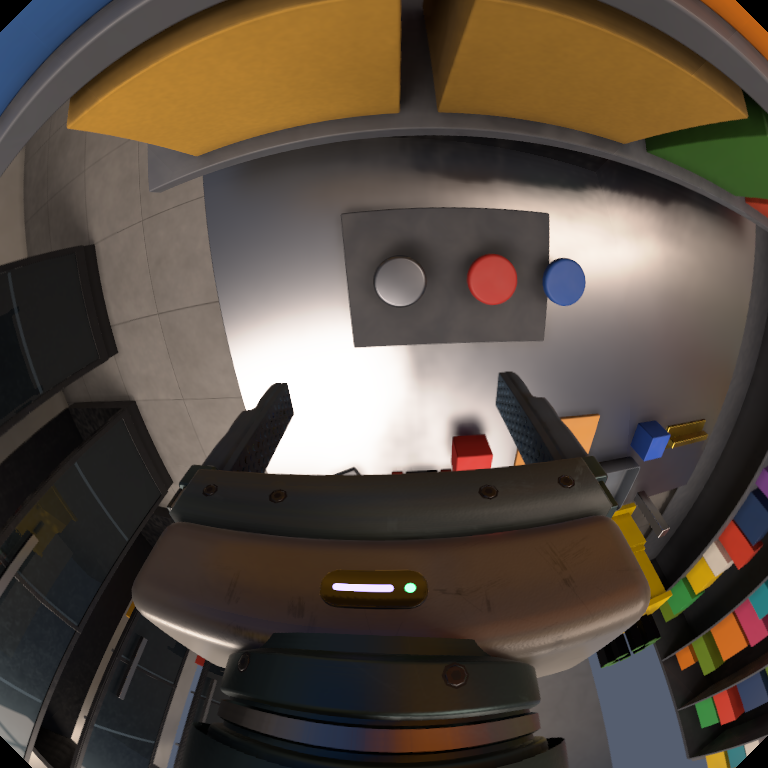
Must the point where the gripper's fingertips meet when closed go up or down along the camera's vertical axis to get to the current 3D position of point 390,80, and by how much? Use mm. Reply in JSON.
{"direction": "up", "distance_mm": 194}

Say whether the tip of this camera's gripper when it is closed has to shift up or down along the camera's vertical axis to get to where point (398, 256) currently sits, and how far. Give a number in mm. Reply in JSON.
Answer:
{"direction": "up", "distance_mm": 135}

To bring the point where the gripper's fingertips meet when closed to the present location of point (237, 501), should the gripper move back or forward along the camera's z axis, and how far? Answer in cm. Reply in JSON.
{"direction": "back", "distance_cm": 9.5}

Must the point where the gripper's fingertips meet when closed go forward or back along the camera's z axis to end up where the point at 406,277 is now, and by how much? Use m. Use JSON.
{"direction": "forward", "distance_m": 0.146}

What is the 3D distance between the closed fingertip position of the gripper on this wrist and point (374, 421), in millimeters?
279

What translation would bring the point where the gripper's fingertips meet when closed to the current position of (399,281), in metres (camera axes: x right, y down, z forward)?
(0.011, -0.111, 0.148)

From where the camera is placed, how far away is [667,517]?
158.6 cm

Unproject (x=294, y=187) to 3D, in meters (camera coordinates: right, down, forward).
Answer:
(-0.104, -0.228, 0.305)

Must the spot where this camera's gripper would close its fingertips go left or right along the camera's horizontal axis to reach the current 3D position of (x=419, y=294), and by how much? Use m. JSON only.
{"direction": "right", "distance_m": 0.032}

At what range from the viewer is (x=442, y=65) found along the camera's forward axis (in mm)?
130

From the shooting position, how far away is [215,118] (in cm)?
13.9

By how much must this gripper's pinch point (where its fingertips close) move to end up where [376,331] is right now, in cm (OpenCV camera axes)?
(-1.3, -6.7, 20.2)

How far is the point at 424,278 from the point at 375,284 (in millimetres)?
51

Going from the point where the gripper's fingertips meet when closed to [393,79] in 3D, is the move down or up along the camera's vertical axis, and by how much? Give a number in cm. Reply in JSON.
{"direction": "up", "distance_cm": 19.3}

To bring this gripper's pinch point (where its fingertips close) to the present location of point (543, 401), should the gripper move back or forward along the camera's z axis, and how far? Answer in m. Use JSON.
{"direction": "back", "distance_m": 0.040}

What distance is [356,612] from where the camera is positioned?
0.043 metres

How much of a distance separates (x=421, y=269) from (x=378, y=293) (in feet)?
0.168

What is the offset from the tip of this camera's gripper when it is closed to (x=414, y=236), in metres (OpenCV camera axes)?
(0.029, -0.166, 0.151)

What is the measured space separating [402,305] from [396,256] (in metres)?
0.052

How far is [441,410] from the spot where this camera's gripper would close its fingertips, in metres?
0.274
